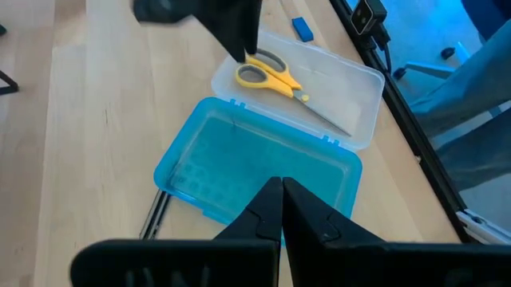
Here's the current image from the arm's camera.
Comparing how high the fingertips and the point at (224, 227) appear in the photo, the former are higher.
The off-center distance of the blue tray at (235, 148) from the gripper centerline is 0.041 metres to the left.
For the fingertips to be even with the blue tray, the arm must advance 0.220 metres.
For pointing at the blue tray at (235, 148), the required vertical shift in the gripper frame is down.
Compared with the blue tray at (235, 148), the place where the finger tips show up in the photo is lower.
